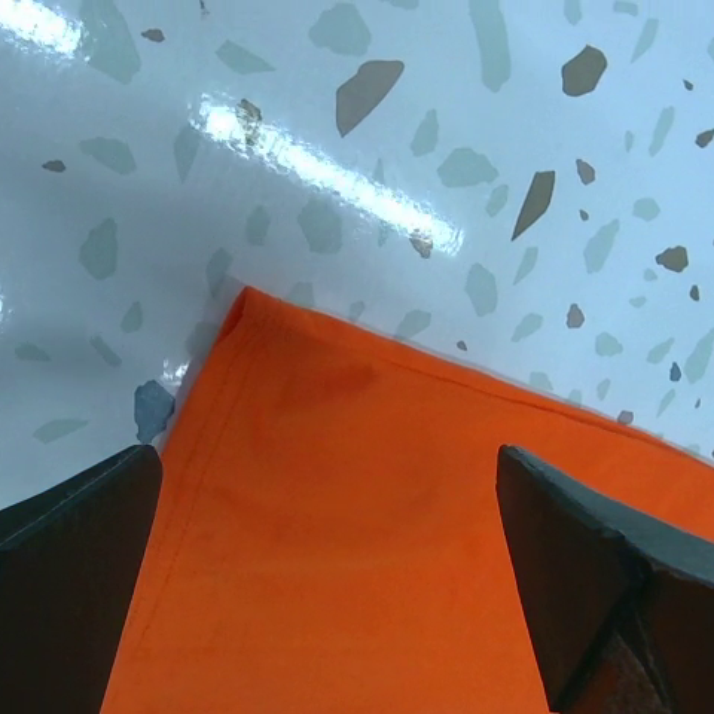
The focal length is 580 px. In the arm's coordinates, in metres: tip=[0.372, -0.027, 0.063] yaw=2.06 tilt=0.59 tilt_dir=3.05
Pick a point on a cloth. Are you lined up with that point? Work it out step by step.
Cloth: pixel (326, 571)
Spot straight below the gripper: (278, 384)
Gap right in the picture ≈ 0.016 m
Gap up in the picture ≈ -0.081 m
Picture right, in the arm's axes = (cos(yaw), sin(yaw)) = (cos(2.06), sin(2.06)) = (-0.470, 0.883)
Picture up, in the arm's axes = (-sin(yaw), cos(yaw)) = (-0.883, -0.470)
Move = gap right × picture right + gap up × picture up = 0.016 × (-0.470, 0.883) + (-0.081) × (-0.883, -0.470) = (0.064, 0.052) m
Goal = tip + move = (0.372, -0.027) + (0.064, 0.052) = (0.436, 0.025) m
Distance to move = √(0.064² + 0.052²) = 0.082 m
Lined up (within 0.02 m)? 0.082 ≥ 0.02, so no
